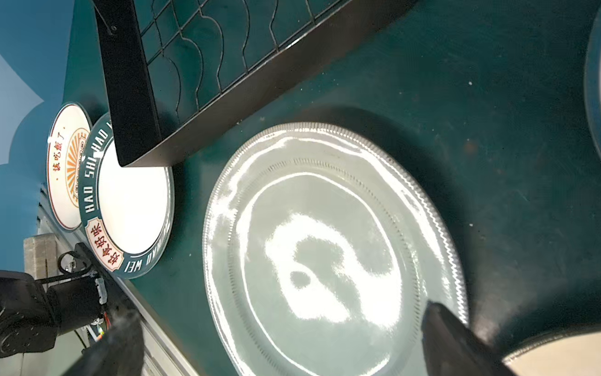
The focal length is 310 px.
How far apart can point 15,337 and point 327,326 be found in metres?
0.376

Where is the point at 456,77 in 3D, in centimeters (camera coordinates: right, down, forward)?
(9.7, -6.6, 19.7)

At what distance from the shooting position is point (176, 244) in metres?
0.368

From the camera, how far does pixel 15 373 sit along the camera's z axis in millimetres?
703

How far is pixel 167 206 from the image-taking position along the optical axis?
13.52 inches

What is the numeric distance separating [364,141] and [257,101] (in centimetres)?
8.8

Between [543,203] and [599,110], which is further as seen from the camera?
[543,203]

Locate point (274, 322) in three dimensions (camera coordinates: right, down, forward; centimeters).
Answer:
(-2.5, 10.9, 28.8)

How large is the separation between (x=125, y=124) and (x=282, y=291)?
219 millimetres

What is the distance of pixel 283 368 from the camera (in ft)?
0.932

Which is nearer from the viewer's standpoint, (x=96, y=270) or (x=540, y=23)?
(x=540, y=23)

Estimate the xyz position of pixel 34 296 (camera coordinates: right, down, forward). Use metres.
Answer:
(-0.341, 0.129, 0.388)

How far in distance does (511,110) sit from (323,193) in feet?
0.421

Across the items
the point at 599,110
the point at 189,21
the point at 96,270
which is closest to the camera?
the point at 599,110

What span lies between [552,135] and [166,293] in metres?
0.394

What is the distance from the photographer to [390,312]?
231 millimetres

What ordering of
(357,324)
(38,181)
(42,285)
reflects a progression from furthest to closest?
(38,181) → (42,285) → (357,324)

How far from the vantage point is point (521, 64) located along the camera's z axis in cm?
18.0

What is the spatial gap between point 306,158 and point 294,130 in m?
0.023

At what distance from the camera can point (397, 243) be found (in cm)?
22.0

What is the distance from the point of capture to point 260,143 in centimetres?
26.1

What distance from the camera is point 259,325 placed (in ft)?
0.963

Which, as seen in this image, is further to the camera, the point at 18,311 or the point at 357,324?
the point at 18,311
